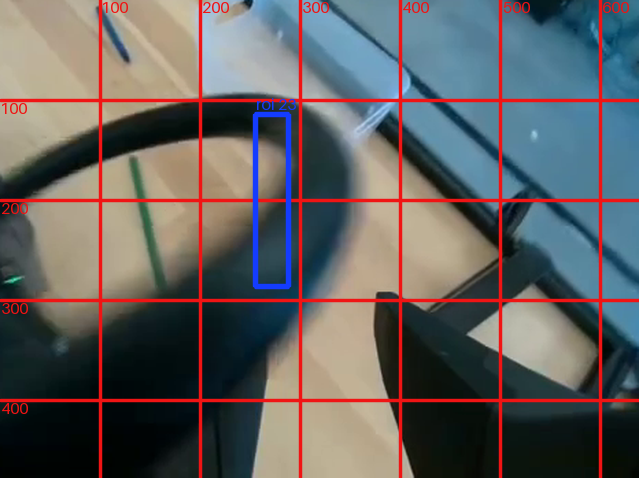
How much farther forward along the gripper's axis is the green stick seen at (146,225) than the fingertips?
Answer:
about 0.272 meters
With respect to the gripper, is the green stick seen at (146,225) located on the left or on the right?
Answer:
left
